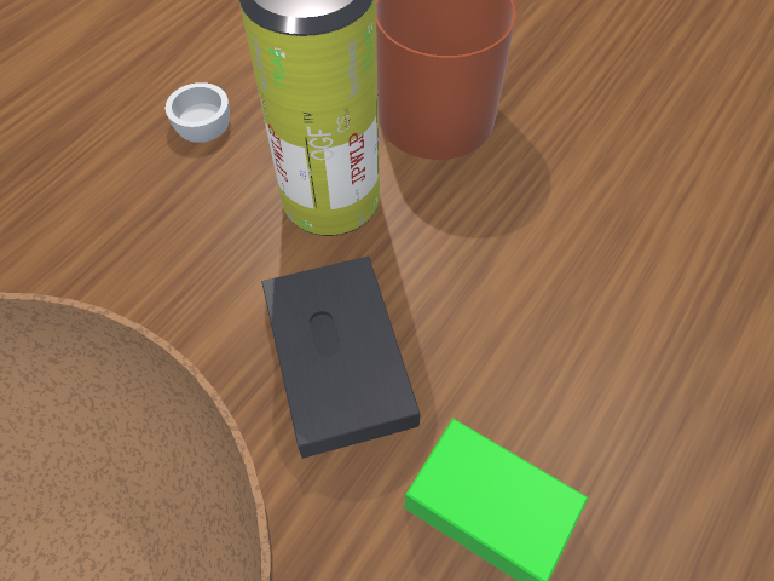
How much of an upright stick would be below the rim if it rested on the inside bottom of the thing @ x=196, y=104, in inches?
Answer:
0.4 in
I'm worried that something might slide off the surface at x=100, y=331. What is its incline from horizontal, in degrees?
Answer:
79°
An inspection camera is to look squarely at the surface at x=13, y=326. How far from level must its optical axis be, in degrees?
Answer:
13°
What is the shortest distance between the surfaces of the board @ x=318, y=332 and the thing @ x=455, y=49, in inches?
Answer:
3.3 in
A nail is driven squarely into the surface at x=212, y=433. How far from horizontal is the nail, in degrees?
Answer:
23°
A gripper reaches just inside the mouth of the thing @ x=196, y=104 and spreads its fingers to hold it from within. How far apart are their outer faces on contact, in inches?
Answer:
1.1 in
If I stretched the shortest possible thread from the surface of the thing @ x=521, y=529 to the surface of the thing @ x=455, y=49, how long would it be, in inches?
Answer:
6.4 in
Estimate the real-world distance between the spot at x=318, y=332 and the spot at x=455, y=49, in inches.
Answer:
7.8 in
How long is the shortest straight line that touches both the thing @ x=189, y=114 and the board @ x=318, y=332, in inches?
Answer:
4.4 in
